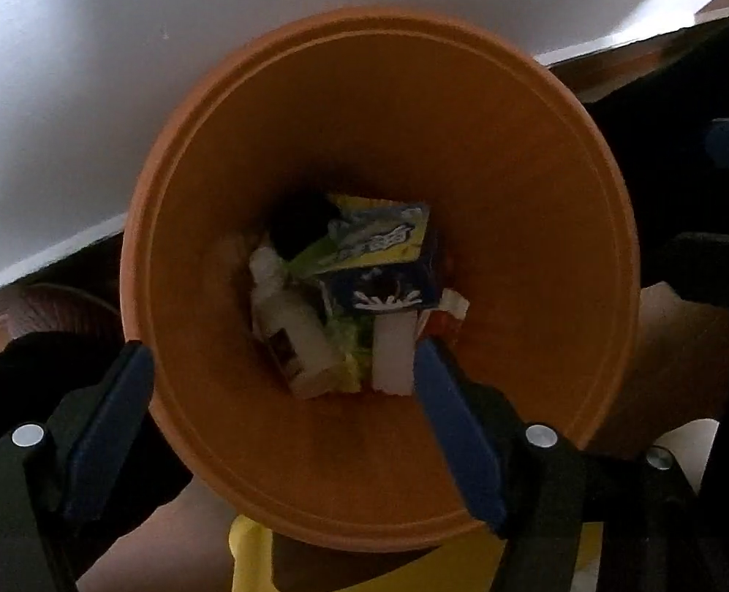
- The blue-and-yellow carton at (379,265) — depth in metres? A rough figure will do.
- about 0.28 m
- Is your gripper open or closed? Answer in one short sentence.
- My gripper is open.
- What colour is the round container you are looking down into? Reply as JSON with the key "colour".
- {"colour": "orange"}
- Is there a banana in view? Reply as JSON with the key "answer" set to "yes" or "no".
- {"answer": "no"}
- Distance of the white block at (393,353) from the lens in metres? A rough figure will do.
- about 0.35 m
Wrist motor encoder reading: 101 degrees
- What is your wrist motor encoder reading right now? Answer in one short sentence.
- My wrist motor encoder reads 101 degrees.
